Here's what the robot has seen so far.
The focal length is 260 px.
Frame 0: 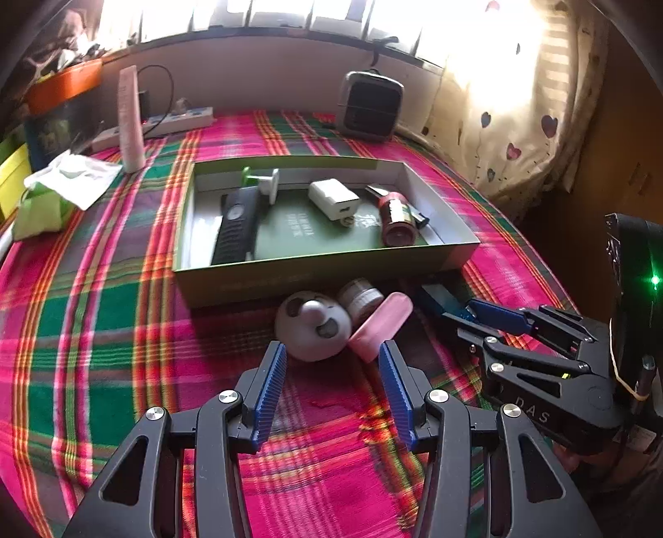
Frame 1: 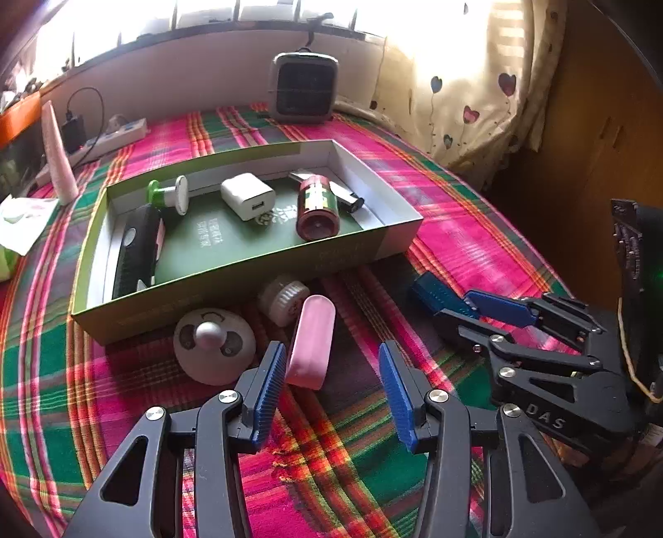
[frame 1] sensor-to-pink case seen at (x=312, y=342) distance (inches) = 4.6
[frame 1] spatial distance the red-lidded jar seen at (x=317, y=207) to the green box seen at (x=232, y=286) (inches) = 3.1
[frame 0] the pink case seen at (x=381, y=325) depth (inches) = 5.6
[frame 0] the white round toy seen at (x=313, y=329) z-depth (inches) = 5.3
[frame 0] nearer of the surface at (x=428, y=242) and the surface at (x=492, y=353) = surface at (x=492, y=353)
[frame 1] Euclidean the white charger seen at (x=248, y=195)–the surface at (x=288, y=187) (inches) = 2.4
